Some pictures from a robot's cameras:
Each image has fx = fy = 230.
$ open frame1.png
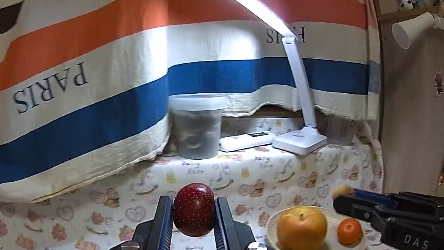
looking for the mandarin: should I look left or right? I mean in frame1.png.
right
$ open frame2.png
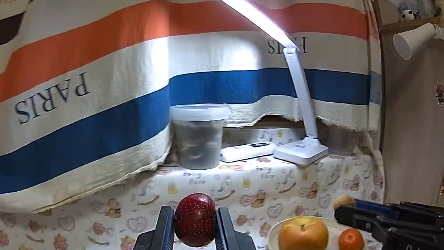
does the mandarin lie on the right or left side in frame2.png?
right
